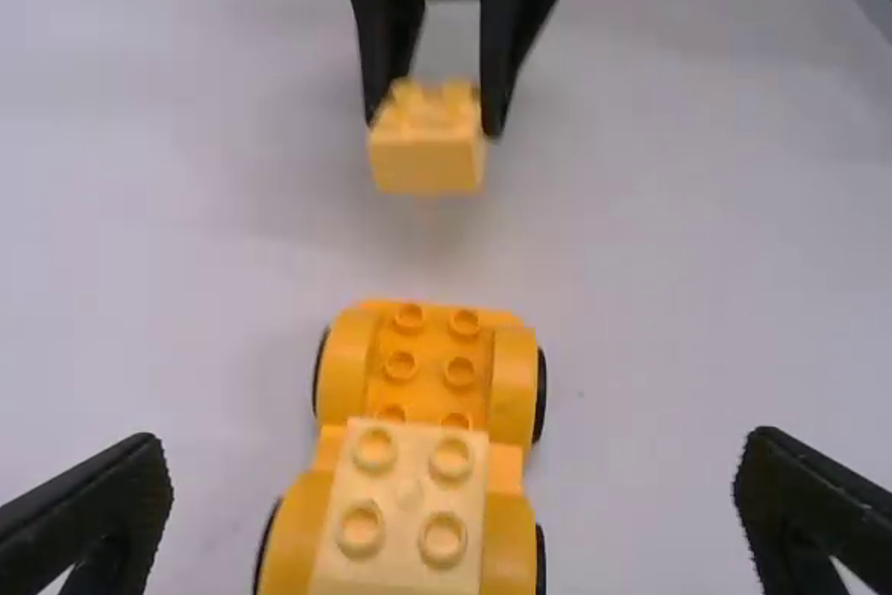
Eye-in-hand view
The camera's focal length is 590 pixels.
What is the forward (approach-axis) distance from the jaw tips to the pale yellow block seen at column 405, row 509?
About 1.5 centimetres, forward only.
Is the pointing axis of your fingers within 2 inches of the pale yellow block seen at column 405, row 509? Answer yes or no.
yes
